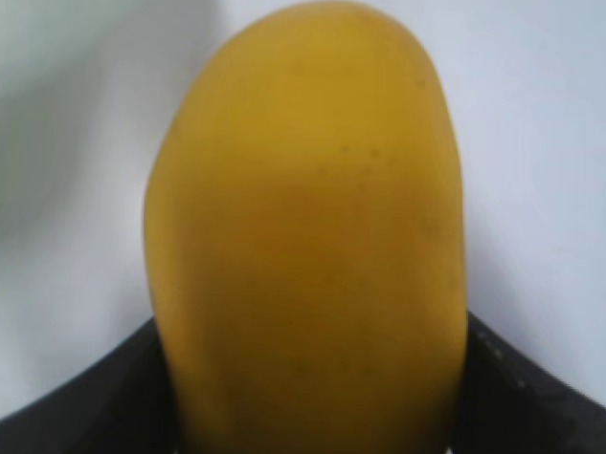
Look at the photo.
Q: Of the two, point (277, 385) and point (66, 307), which is closest to the camera?
1. point (66, 307)
2. point (277, 385)
A: 2
Q: Distance from point (277, 385) to point (495, 362)?
1. 42 millimeters
2. 59 millimeters
A: 1
Q: Camera distance of point (172, 404)?
1. 105 millimeters
2. 33 millimeters
3. 59 millimeters
4. 18 millimeters
A: 1
Q: Range to point (495, 362)?
1. 21 millimeters
2. 43 millimeters
3. 180 millimeters
4. 88 millimeters
A: 4
Q: What's the as-the-crow-flies distance from point (53, 194) to point (373, 194)?
1. 265 millimeters
2. 155 millimeters
3. 91 millimeters
A: 3
